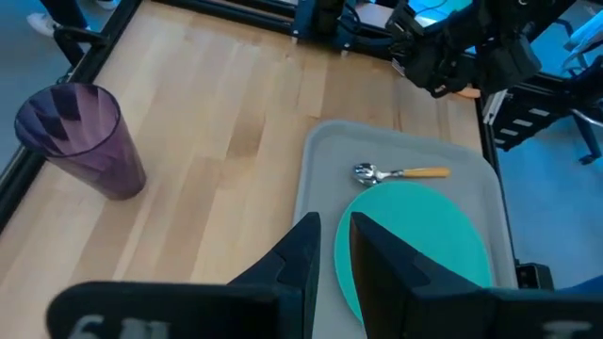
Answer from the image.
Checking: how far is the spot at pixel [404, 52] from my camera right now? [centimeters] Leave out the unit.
54.7
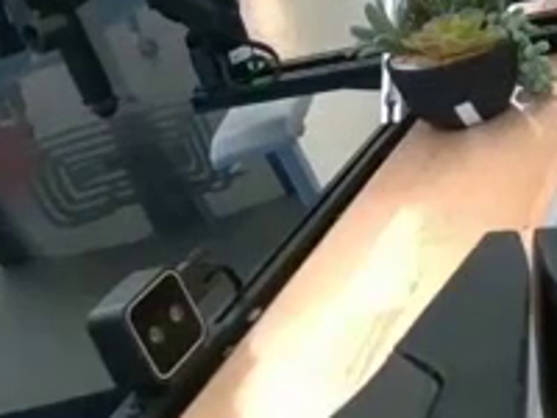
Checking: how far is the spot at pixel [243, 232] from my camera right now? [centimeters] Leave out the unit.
134.1
